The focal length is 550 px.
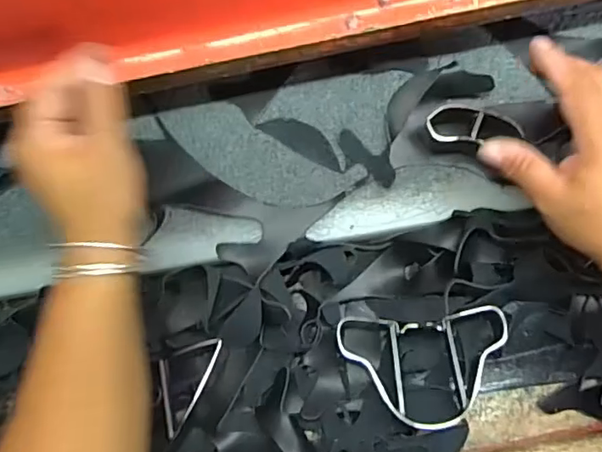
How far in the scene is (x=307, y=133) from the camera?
1.567 feet

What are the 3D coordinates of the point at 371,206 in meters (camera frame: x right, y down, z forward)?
(0.059, -0.015, 0.461)

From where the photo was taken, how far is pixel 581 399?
0.436 m

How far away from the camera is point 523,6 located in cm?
42.1

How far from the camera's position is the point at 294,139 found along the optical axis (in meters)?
0.479

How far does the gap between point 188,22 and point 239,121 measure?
9.8cm

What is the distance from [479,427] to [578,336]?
0.112 m

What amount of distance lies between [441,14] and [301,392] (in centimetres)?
31.4

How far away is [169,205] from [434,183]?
22.5 cm

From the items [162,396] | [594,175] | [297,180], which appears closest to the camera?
[594,175]

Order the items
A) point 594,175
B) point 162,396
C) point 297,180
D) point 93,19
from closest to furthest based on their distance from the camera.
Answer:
point 594,175 → point 93,19 → point 162,396 → point 297,180

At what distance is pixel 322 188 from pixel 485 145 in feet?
0.464

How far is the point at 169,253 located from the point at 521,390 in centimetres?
31.1

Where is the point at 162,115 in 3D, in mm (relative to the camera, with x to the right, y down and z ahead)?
(-122, -96, 489)

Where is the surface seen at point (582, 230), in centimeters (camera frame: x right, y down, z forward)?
(18.3, 0.4, 35.9)

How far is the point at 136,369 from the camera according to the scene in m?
0.352

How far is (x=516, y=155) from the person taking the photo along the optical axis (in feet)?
1.217

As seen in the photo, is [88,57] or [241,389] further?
[241,389]

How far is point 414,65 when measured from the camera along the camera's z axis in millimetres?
483

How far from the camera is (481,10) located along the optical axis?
418 mm

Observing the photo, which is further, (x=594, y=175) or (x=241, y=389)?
(x=241, y=389)

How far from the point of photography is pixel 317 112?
0.481 meters

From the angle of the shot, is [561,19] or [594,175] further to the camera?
[561,19]
